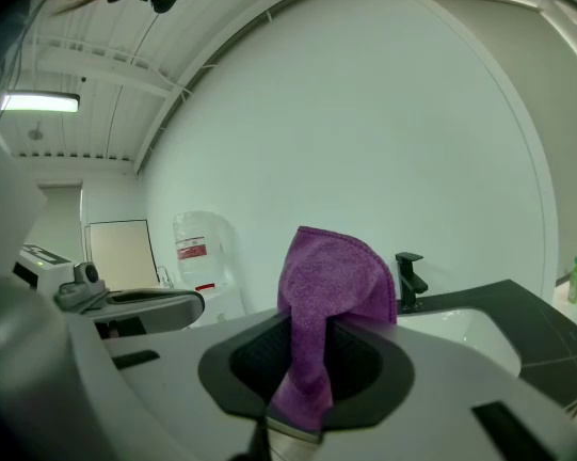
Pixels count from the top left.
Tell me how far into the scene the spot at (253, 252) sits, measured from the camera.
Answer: Around 862 mm
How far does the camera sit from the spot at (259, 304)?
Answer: Around 877 mm
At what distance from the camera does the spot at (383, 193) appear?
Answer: Around 500 mm
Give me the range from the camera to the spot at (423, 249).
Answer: Around 437 mm
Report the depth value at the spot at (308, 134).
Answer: Around 636 mm
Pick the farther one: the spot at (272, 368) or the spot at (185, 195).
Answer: The spot at (185, 195)
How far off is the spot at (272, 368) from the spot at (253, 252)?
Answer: Around 810 mm
